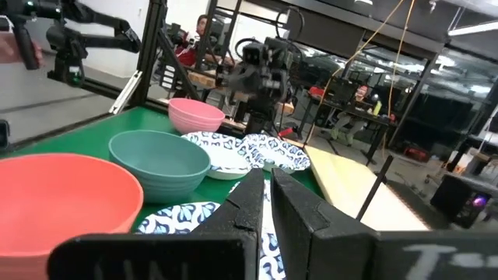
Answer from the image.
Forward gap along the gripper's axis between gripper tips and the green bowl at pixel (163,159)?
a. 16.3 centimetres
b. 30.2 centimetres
b. 30.2 centimetres
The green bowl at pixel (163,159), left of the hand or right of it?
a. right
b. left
b. left
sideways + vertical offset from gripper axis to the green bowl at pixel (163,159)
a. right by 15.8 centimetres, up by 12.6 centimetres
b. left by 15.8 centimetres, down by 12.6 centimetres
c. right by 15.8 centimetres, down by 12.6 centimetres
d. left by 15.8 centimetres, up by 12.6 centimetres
b. left by 15.8 centimetres, down by 12.6 centimetres
